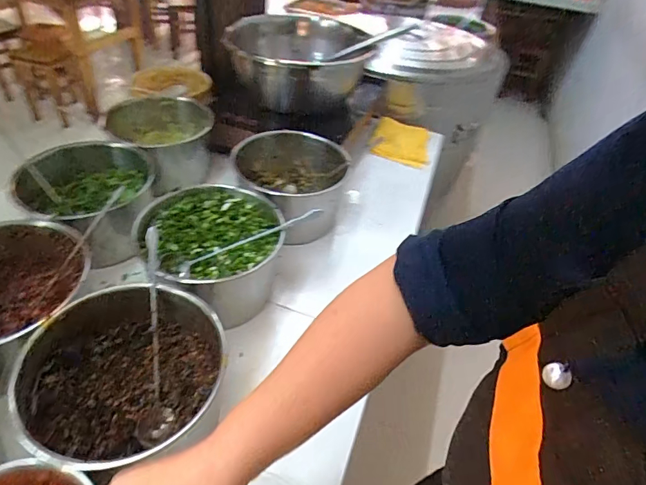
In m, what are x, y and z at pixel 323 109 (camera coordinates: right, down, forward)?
(-0.001, -0.351, 1.120)

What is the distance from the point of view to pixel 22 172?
653 millimetres

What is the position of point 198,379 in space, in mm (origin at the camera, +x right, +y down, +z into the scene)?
(-157, 172, 518)

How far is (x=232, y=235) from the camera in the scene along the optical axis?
0.686 meters

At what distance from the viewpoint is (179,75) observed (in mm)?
1064

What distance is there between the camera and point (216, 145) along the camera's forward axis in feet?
3.110

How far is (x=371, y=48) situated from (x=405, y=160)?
27.7 centimetres

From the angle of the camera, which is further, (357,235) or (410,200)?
(410,200)

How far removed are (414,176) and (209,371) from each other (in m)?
0.699

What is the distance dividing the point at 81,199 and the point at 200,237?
25.7 cm

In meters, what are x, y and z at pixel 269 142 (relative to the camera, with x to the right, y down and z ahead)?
(-0.111, -0.205, 0.861)

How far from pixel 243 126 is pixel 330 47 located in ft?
1.583

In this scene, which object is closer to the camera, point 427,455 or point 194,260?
point 194,260

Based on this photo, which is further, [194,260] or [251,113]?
[251,113]

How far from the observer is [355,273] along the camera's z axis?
82.0 cm

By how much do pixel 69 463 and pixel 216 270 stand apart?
317 mm

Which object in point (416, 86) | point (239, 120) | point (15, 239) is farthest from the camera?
point (416, 86)

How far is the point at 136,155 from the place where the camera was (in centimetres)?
76.0

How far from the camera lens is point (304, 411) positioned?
12.44 inches

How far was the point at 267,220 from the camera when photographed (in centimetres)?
69.2

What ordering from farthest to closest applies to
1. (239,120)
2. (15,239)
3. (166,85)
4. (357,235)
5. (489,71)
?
1. (489,71)
2. (166,85)
3. (239,120)
4. (357,235)
5. (15,239)

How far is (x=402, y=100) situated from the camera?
48.27 inches

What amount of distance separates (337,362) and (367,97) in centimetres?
95.5
